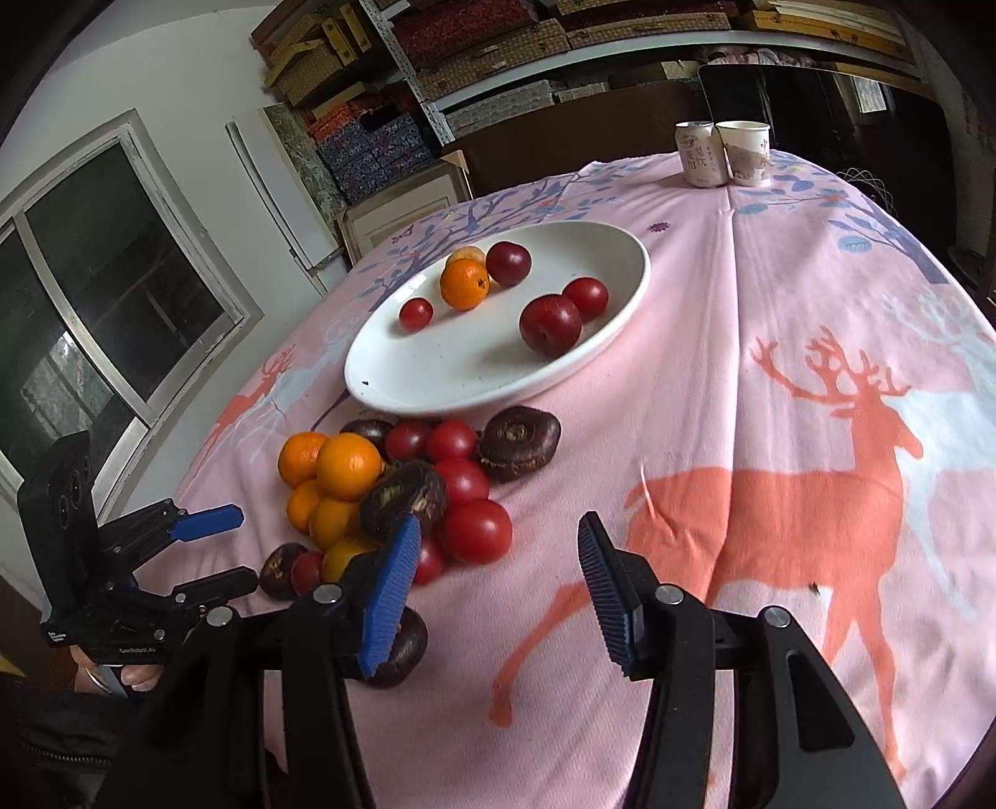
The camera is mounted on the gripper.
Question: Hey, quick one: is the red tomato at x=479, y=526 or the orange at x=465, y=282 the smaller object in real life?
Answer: red tomato

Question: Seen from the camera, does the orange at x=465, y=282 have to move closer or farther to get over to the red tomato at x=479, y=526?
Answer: closer

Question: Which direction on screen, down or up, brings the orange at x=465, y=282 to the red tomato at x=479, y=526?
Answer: down

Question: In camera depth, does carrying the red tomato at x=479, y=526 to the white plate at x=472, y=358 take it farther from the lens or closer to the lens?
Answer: farther

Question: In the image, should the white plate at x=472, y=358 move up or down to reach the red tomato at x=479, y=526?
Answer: down

